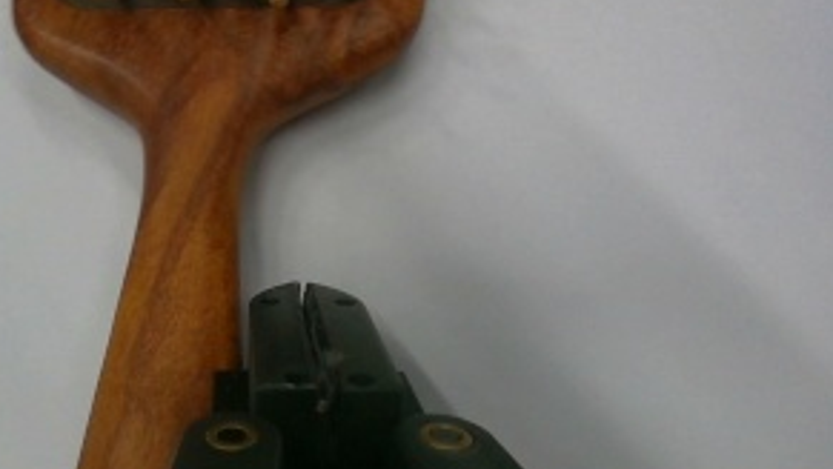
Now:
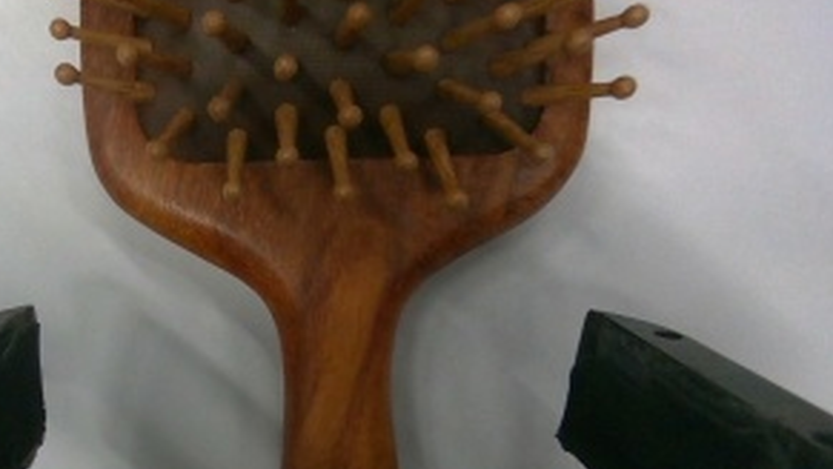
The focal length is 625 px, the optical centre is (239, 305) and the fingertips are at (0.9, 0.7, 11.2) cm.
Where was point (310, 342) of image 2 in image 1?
[163, 144]
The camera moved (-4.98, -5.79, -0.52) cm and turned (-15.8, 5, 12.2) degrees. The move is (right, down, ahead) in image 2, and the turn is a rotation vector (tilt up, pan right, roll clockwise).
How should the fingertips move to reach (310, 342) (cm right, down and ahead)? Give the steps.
Same point in image 1: (163, 144)
Lens distortion: small
Corrected for the turn = (163, 144) rotated by (15.8, -5, -12.2) degrees = (38, -33)
Parallax in y = -33 - 342 = -375 px
Pixels from centre = -33 - 305 = -338 px
Depth = (focal length * move down - pixels from centre * move ahead) / parallax = (625 * (-5.79) - (-338) * (-0.52)) / (-375) = (-3618.75 - 175.76) / (-375) = -3794.51 / (-375) = 10.1 cm
Right of the camera = (x - centre x) * depth / focal length = (310 - 239) * 10.1 / 625 = 1.1 cm
Down from the camera = (y - centre y) * depth / focal length = (342 - 305) * 10.1 / 625 = 0.6 cm
From the fingertips = (right, down, depth) - fingertips = (1.1, 0.6, 10.1) - (0.9, 0.7, 11.2) = (0.2, -0.1, -1.1) cm
Between the fingers? yes
